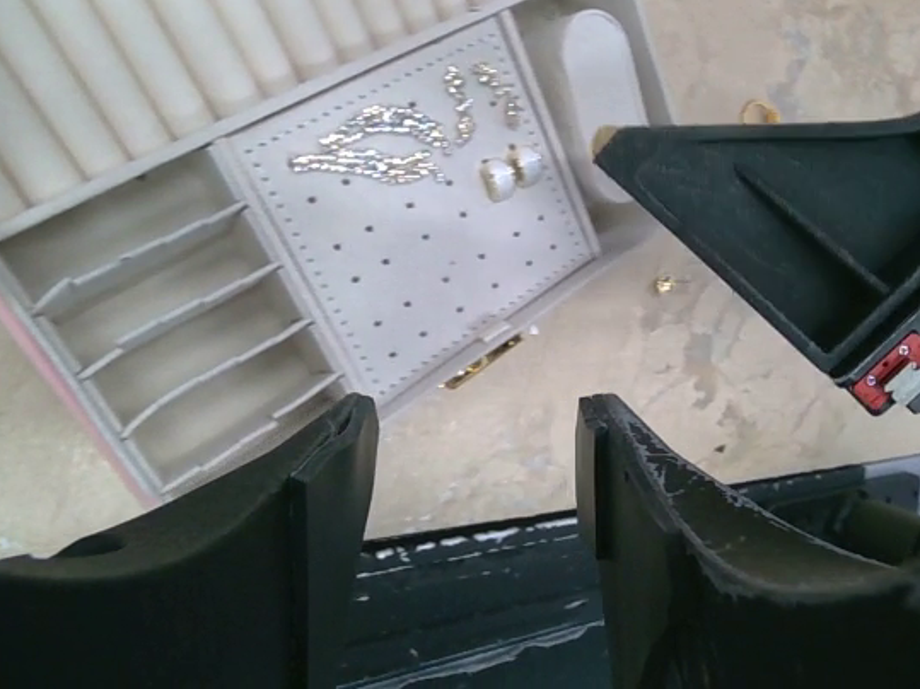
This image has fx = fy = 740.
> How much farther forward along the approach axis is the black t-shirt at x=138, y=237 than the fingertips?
not in this picture
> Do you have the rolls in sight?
yes
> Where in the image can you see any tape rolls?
no tape rolls in view
